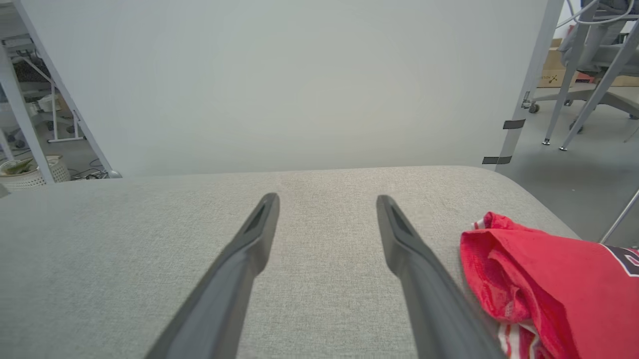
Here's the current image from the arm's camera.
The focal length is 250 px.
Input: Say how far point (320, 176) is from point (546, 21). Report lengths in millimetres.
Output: About 529 millimetres.
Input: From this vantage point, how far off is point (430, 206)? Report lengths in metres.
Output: About 0.352 metres.
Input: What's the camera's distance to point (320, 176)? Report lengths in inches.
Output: About 17.7 inches.
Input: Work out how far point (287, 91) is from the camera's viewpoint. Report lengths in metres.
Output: About 0.588 metres.
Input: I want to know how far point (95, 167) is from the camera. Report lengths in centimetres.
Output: About 144.3 centimetres.
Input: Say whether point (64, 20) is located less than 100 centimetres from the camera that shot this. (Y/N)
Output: Y.
